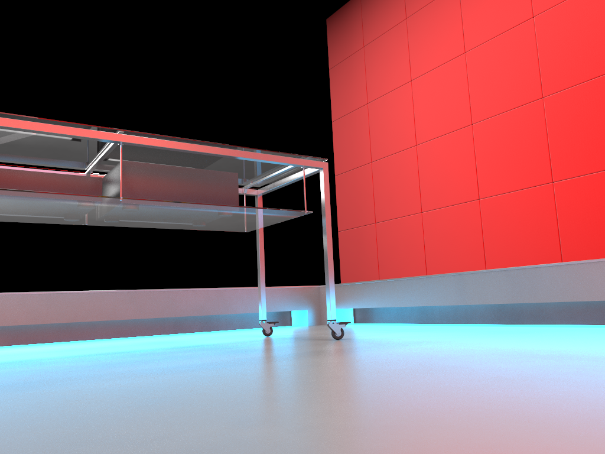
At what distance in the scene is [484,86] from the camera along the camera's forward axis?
336cm

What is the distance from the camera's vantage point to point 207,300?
2.97 metres

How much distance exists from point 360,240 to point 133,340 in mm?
2257

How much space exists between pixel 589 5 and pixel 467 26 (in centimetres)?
82

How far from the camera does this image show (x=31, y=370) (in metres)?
1.33

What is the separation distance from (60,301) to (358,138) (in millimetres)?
2718

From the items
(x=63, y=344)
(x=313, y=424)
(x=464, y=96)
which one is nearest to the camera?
(x=313, y=424)

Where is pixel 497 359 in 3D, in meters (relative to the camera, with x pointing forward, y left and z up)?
(1.13, -0.42, -0.29)

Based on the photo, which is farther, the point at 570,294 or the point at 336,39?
the point at 336,39

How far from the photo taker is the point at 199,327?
10.3 feet

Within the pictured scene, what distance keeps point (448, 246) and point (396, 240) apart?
0.51m

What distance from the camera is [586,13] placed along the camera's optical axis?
111 inches

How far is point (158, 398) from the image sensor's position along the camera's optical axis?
0.82 m

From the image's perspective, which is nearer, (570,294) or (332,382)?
(332,382)

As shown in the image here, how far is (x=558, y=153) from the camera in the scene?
115 inches

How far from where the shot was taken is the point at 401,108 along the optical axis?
3.99 meters

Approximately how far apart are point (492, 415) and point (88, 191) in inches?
56.6

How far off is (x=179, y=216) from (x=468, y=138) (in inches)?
88.4

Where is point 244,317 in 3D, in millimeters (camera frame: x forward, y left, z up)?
(3304, 367, -572)

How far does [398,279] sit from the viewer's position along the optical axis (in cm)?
280

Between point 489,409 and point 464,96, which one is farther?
point 464,96

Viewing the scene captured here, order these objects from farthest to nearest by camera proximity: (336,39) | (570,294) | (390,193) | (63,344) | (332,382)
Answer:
1. (336,39)
2. (390,193)
3. (63,344)
4. (570,294)
5. (332,382)

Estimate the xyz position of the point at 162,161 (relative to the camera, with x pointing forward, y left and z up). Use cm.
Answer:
(194, 52, 24)
